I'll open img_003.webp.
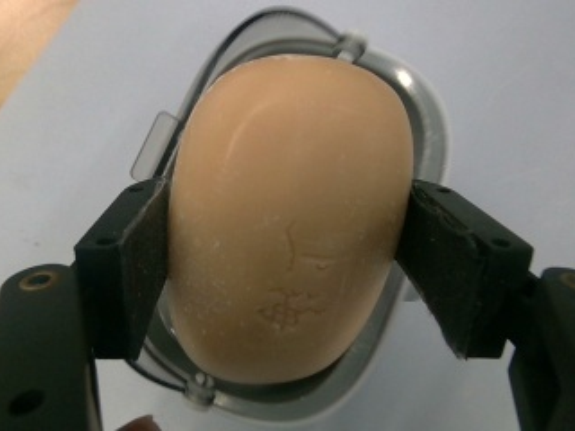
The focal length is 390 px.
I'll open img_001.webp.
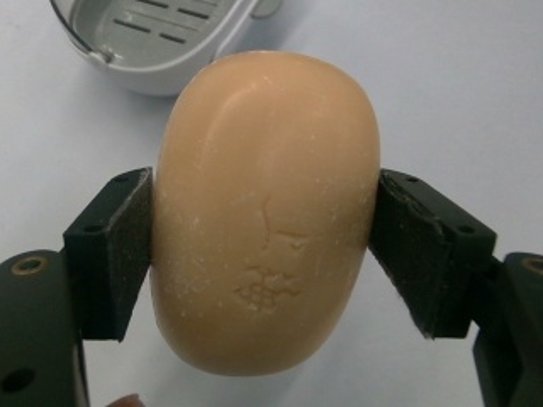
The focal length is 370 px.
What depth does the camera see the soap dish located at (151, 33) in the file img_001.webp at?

7 inches

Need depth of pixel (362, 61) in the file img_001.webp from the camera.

9 inches

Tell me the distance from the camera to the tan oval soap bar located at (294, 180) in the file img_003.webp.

3 inches

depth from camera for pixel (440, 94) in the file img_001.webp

9 inches

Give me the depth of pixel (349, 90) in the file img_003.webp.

3 inches

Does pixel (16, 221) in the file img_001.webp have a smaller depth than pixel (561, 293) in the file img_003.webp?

no

